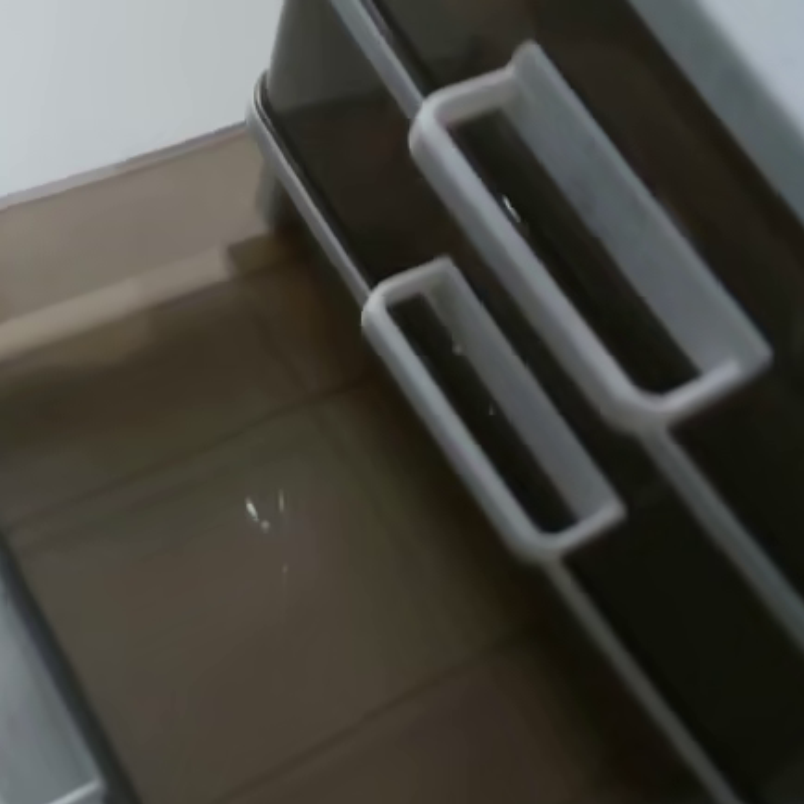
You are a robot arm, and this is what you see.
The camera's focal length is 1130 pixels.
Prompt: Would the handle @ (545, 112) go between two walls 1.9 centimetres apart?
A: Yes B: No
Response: B

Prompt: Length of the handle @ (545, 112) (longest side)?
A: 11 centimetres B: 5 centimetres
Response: A

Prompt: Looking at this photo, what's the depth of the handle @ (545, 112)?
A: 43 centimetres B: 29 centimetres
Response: B

